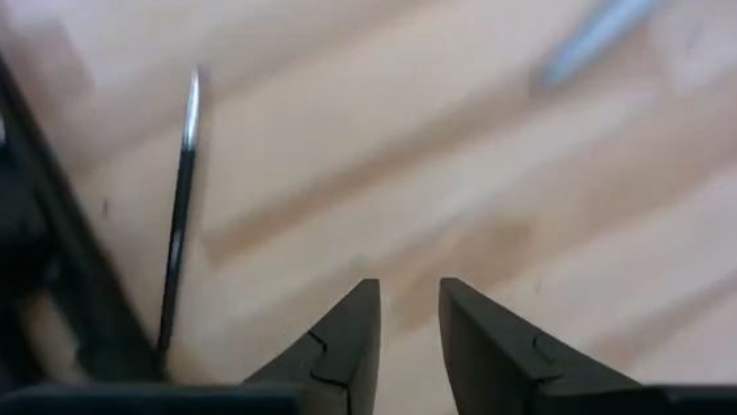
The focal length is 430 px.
How far from the thin dark brush @ (182, 204) is the spot at (687, 145)?
Options: 236 mm | 131 mm
Answer: 236 mm
Report the depth value at the spot at (79, 96).
Options: 114 mm | 203 mm
Answer: 203 mm
Estimate the camera's range to the spot at (698, 73).
Options: 190 mm | 98 mm
Answer: 190 mm
Let me know the depth of the thin dark brush @ (182, 204).
Options: 132 mm | 202 mm
Answer: 202 mm
How far does the camera sit from the spot at (687, 145)?
Options: 288 mm | 191 mm
Answer: 191 mm
